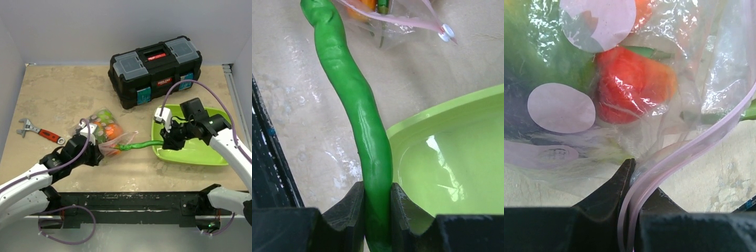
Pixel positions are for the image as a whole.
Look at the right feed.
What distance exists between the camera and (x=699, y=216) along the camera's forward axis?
3.2cm

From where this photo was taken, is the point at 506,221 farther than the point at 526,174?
No

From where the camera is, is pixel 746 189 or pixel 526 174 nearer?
pixel 526 174

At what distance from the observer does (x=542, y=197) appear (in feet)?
0.654

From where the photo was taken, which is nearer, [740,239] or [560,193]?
[740,239]

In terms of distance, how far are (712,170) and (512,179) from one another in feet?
0.657

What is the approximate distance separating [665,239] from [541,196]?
19.3 cm

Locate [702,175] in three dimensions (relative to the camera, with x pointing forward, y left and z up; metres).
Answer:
(0.248, -0.081, -0.055)

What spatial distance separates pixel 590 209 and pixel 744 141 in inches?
9.70

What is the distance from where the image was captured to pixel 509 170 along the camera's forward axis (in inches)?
7.54

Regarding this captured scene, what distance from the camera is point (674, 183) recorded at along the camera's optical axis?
0.781 feet

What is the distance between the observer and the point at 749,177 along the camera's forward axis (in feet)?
0.883

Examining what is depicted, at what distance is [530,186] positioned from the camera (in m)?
0.197

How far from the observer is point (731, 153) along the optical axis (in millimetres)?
260

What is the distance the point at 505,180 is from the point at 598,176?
0.244ft

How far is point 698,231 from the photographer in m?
0.030

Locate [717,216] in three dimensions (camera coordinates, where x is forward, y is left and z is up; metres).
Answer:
(0.031, -0.013, -0.013)

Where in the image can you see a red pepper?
(631, 84)
